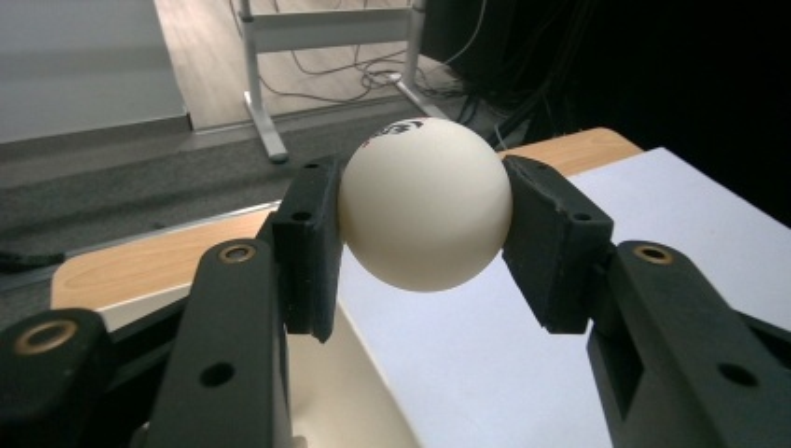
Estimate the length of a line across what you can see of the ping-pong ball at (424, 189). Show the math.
Real size ≈ 4.4 cm
Endpoints: (424, 118), (424, 290)
Apparent size = 290 − 118 = 172 px
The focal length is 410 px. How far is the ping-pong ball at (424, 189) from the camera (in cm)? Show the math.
Depth = focal length × real size ÷ apparent size = 410 × 4.4 ÷ 172 = 10.5 cm
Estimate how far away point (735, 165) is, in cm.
115.9
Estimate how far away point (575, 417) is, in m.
0.315
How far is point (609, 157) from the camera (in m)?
0.644
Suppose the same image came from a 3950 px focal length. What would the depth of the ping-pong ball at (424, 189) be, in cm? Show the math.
Depth = focal length × real size ÷ apparent size = 3950 × 4.4 ÷ 172 = 101.0 cm
